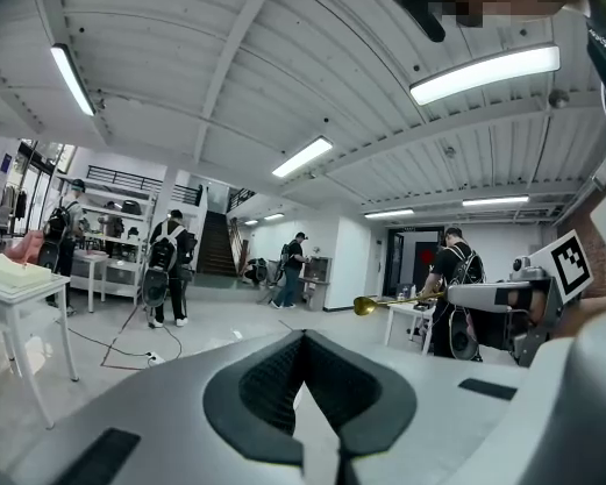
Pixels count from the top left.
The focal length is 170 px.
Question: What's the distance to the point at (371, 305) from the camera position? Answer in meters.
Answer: 0.22 m

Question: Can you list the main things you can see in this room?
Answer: People, white tables, shelves, a staircase, ceiling lights, gripper jaws

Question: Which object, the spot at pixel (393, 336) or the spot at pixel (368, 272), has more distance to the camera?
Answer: the spot at pixel (368, 272)

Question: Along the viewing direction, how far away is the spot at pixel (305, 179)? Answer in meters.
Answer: 3.43 m

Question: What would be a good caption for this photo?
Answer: People wearing backpacks work around a bright, white-walled room, seen from behind a gripper's dark jaws.

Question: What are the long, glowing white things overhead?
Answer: Ceiling lights

